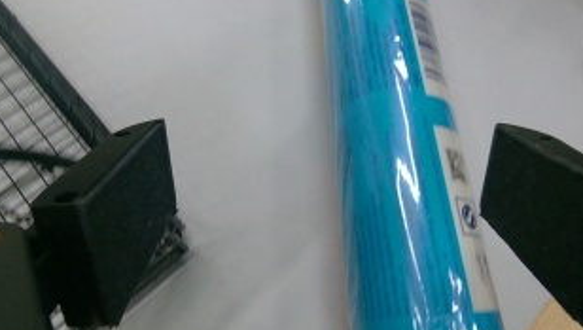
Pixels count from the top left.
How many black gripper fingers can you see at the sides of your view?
I can see two black gripper fingers.
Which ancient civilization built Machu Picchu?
The Inca
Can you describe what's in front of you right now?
A long, shiny blue cylinder wrapped in clear plastic lies on a pale surface, with a barcode and white label areas along its side. Dark wire mesh with a black frame is at the left, and black gripper parts are visible at the edges of the view.
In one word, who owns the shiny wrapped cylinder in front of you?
Unknown
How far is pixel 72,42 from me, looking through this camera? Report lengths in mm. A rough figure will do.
260 mm
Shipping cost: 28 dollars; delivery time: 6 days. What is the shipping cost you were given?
The shipping cost is 28 dollars.
